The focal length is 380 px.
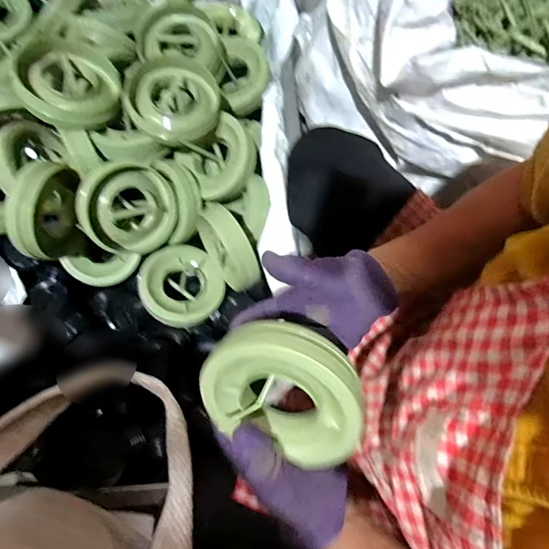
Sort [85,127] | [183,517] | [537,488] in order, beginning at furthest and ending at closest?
[85,127], [183,517], [537,488]

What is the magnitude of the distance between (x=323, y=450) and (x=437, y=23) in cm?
52.7

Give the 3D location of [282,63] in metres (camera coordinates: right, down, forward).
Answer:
(0.014, -0.358, 0.638)

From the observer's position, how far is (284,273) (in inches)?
12.78

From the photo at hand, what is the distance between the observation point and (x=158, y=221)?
58.0 cm

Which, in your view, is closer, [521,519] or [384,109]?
[521,519]

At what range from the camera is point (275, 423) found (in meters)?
0.338

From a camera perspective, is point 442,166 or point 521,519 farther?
point 442,166

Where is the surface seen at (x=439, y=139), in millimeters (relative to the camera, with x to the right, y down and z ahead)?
(234, -192, 538)

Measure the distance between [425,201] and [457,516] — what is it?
34.2cm

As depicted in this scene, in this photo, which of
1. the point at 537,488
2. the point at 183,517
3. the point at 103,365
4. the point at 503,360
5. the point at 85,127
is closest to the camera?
the point at 537,488

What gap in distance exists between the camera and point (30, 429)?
17.17 inches

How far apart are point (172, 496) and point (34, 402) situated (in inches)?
8.30

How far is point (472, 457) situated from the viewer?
0.743ft

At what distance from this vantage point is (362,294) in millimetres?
338

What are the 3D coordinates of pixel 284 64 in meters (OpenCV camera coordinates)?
(0.016, -0.356, 0.638)

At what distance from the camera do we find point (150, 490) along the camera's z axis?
0.489 m

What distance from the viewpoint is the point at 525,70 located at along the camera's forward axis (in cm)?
46.2

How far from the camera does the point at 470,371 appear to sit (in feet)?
0.817

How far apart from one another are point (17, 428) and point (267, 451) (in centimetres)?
31.3

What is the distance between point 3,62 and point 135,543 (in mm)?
716

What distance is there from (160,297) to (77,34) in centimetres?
47.0
